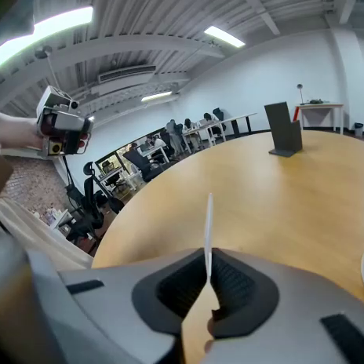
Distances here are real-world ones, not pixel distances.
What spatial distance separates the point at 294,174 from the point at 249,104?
4.06 metres

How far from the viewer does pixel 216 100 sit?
3.72 m

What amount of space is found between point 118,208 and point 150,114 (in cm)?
502.6

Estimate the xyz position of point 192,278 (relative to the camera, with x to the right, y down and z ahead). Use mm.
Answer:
(5, 74, 75)

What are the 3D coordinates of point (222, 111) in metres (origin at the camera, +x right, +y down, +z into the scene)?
(1.379, -2.615, 3.824)

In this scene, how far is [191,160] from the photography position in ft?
2.11

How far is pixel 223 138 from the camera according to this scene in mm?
3878

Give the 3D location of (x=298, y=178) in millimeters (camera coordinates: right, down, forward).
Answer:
(248, -11, 179)

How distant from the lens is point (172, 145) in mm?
4899

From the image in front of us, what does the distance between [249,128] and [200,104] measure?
273.1 cm

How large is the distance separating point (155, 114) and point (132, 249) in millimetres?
6278

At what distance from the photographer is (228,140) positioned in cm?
401.1

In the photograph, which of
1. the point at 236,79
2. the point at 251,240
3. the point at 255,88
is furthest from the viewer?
the point at 236,79

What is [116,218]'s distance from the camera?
0.43m

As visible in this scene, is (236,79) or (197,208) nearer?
(197,208)

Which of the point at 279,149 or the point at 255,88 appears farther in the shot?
the point at 255,88

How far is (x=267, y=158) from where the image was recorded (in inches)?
12.04

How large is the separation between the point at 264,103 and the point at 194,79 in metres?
2.86

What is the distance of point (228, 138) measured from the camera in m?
4.07

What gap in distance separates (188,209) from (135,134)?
5.82m

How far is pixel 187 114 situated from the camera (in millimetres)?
5222

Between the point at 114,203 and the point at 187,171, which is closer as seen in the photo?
the point at 187,171

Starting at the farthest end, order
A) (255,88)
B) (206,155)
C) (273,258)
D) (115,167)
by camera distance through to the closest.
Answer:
1. (115,167)
2. (255,88)
3. (206,155)
4. (273,258)
